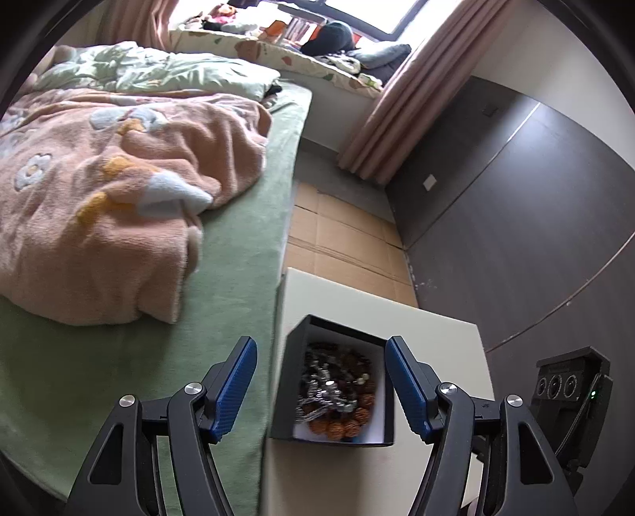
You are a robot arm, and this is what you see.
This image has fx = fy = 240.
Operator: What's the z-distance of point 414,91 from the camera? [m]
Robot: Roughly 1.084 metres.
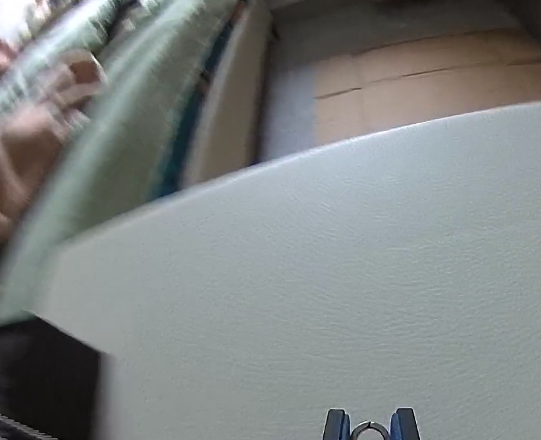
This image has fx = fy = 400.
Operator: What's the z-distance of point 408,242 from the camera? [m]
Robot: Roughly 0.178 metres.
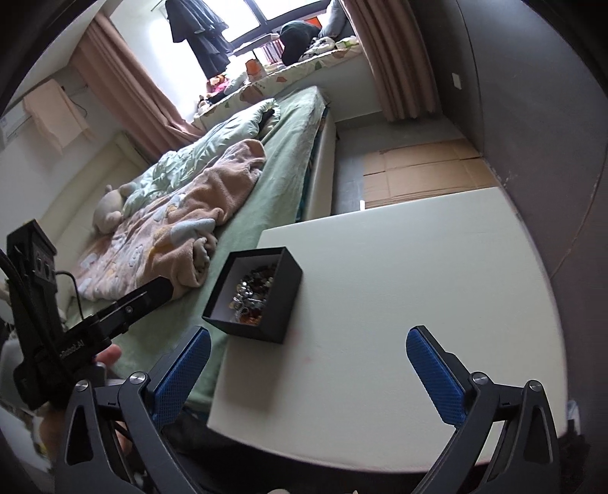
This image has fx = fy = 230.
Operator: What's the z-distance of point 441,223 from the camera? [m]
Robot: Roughly 0.290 metres.
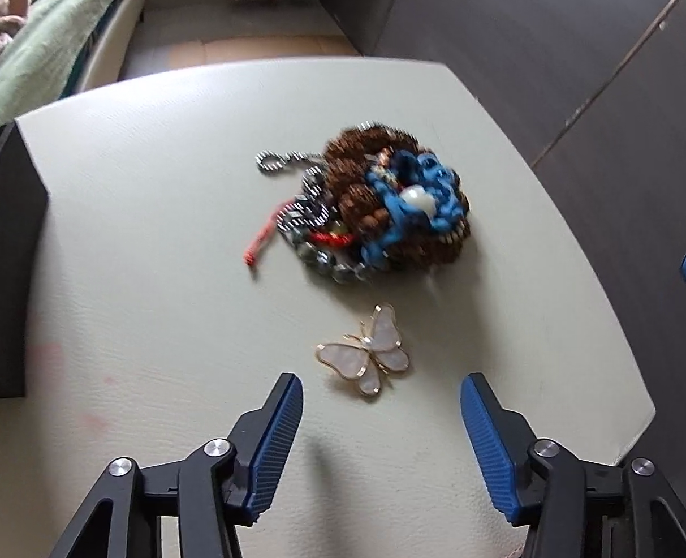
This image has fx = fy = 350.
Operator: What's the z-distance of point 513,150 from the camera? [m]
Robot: Roughly 0.242 metres.
